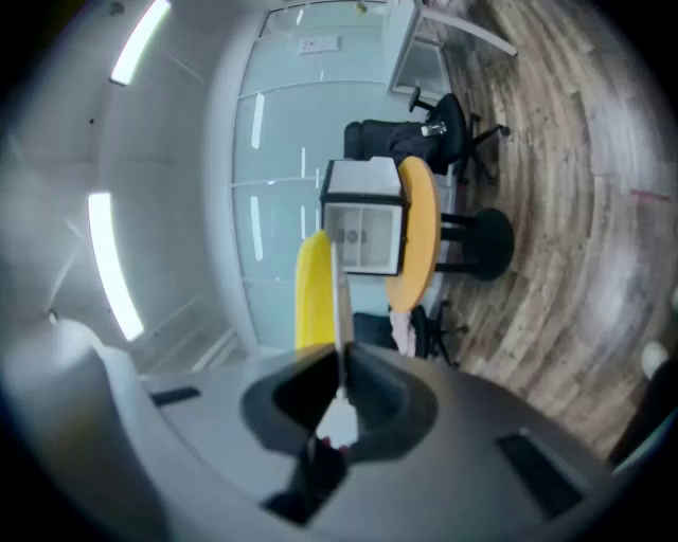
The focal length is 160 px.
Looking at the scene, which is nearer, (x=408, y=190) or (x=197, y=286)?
(x=408, y=190)

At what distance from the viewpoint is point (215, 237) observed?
163.4 cm

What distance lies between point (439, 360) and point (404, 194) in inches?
68.05

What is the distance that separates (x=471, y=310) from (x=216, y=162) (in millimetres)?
2960

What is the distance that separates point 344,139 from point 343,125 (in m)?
0.233

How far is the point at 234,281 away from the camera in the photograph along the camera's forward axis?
178.6cm

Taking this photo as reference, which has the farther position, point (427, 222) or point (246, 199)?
point (246, 199)

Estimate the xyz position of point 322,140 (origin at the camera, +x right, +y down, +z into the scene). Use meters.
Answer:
(-0.174, -1.194, 1.259)

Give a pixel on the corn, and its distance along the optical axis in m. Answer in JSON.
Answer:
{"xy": [313, 292], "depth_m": 0.132}

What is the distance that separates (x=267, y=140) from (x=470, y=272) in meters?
2.211

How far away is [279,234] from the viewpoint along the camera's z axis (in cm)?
156.7

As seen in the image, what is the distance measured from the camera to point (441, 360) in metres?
1.400

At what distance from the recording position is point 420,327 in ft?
4.274

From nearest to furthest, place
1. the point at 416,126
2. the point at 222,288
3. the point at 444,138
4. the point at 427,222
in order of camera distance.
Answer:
1. the point at 427,222
2. the point at 444,138
3. the point at 416,126
4. the point at 222,288

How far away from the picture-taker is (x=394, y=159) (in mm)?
1034

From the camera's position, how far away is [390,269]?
92.6cm

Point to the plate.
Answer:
(340,308)

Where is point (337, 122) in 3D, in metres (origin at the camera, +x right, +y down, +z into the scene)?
(-0.035, -1.366, 1.193)

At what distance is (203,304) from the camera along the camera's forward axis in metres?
1.956
